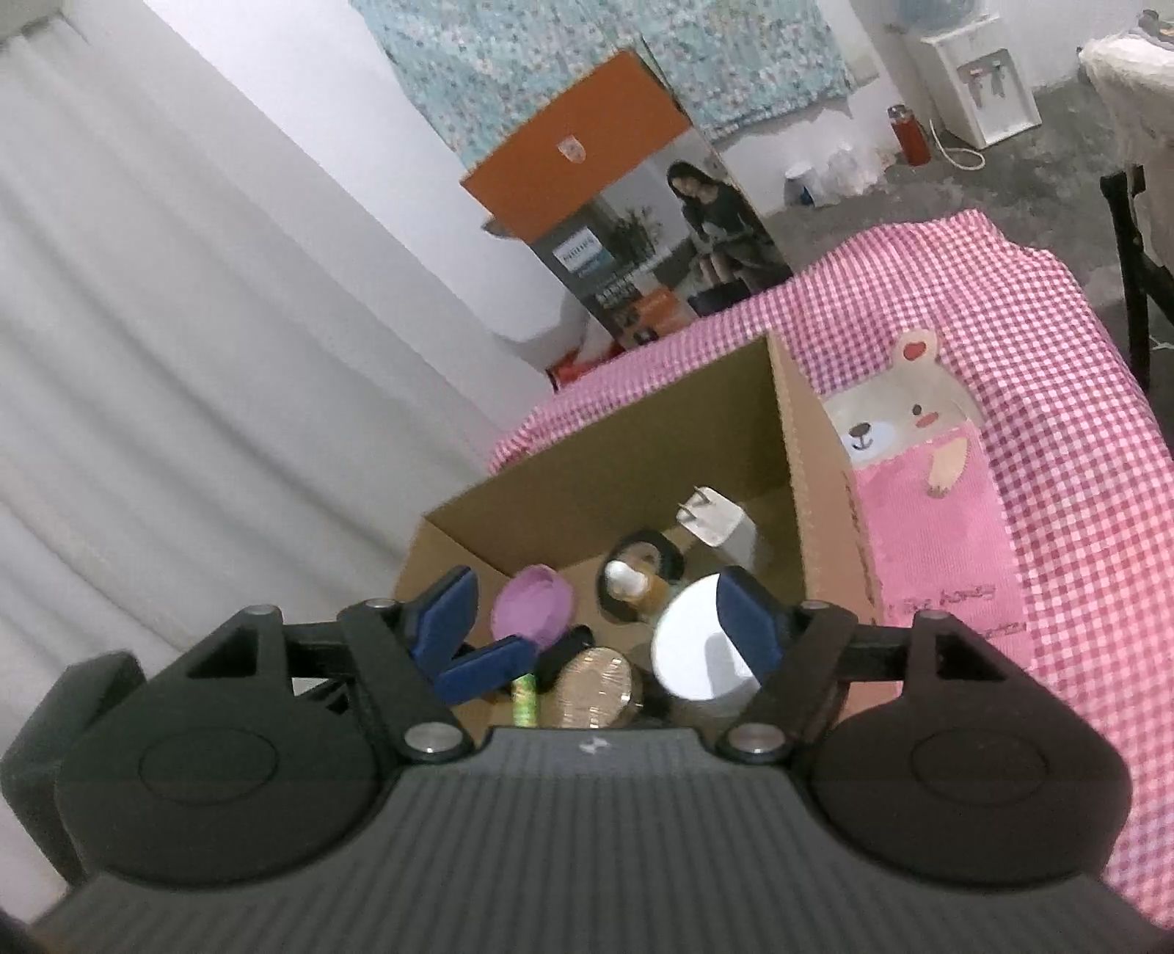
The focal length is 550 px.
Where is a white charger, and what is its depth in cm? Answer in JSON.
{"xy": [723, 529], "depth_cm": 30.2}
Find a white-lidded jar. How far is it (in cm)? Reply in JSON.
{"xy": [698, 652], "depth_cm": 18.6}
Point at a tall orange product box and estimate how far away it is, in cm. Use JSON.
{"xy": [587, 161], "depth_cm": 98.6}
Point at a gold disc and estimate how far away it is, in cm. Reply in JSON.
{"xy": [594, 690], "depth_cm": 29.2}
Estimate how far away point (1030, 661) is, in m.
0.178
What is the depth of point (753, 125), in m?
1.417
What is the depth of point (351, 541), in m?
1.317
